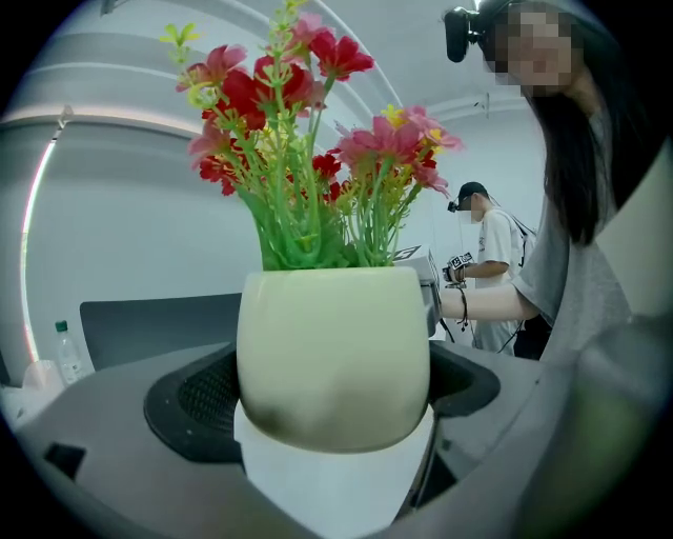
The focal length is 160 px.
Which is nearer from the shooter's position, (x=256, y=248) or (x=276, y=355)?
(x=276, y=355)

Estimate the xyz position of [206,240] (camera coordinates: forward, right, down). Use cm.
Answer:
(59.4, -59.1, -12.5)

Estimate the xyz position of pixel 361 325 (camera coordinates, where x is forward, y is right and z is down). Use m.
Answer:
(0.061, 0.010, 0.023)

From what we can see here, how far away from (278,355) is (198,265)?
2.532ft

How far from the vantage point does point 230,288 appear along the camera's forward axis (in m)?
0.677

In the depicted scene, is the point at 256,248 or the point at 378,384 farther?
the point at 256,248

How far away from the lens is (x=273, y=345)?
0.061 metres

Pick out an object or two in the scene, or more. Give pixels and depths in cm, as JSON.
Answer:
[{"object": "pot", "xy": [334, 358], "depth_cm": 5.8}]

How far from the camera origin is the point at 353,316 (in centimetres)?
6.1

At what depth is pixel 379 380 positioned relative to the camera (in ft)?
0.186

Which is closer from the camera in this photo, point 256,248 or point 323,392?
point 323,392

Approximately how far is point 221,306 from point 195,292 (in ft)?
0.868

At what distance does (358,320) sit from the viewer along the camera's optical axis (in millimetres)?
61

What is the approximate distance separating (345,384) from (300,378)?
19 millimetres

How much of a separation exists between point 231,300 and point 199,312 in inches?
4.38

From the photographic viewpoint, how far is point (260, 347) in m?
0.062

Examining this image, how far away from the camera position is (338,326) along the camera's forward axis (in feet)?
0.198

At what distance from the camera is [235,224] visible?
2.301 ft
